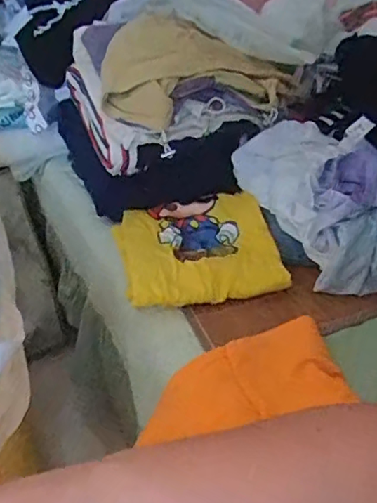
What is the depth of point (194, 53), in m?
0.721
